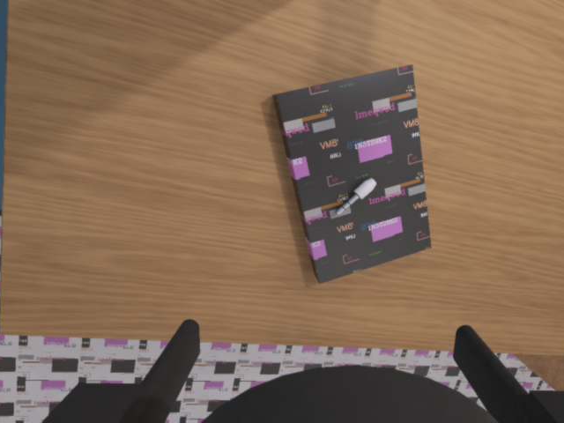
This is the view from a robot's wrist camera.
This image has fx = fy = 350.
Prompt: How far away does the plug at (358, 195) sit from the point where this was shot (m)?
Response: Around 0.368 m.

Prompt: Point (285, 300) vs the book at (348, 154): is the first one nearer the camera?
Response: No.

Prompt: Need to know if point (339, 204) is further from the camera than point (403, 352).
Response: No.

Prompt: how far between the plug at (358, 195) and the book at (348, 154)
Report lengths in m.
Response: Around 0.044 m.

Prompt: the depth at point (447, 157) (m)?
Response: Around 0.409 m.

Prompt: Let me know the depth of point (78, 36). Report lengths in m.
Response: Around 0.320 m.

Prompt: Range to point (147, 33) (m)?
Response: Around 0.327 m.

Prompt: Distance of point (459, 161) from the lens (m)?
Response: Around 0.414 m.

